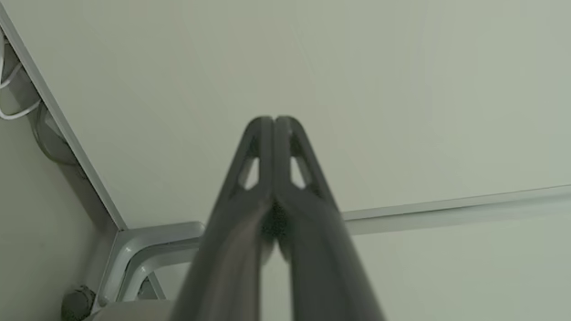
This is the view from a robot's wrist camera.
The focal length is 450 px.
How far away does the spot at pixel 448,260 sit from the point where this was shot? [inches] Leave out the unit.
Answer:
40.1
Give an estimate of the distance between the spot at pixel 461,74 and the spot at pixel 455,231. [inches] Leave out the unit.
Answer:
15.2
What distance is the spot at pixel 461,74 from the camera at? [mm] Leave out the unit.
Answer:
702
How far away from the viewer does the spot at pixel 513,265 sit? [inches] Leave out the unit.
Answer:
40.5
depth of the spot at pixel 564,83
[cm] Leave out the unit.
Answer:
71.1
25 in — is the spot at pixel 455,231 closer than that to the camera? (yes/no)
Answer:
no
